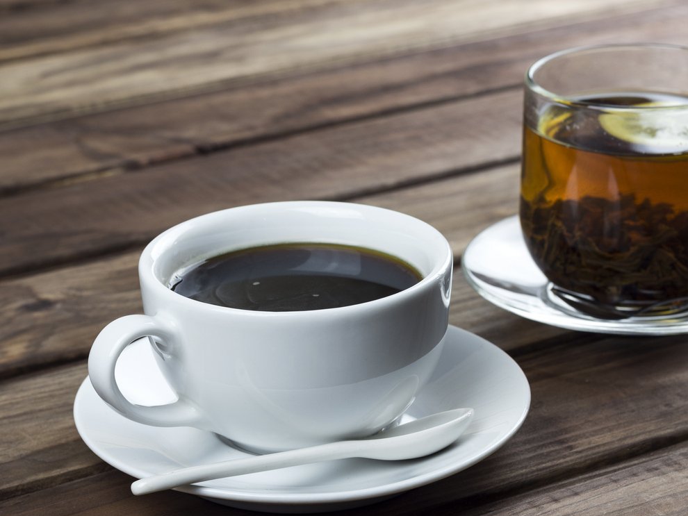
how long the white saucer near (324,480) in real life
Reply in plain English.
Best guess, 144 millimeters.

Can u tell how long the white ceramic cup near (284,347) is
Reply in plain English.
Around 118 millimeters long.

Which one is deeper in the image, the glass saucer near (541,305) or the white ceramic spoon near (370,446)? Reply in plain English.
The glass saucer.

Which is the more faraway one, the lemon slice or the white ceramic cup near (284,347)? Reply in plain English.
The farther one is the lemon slice.

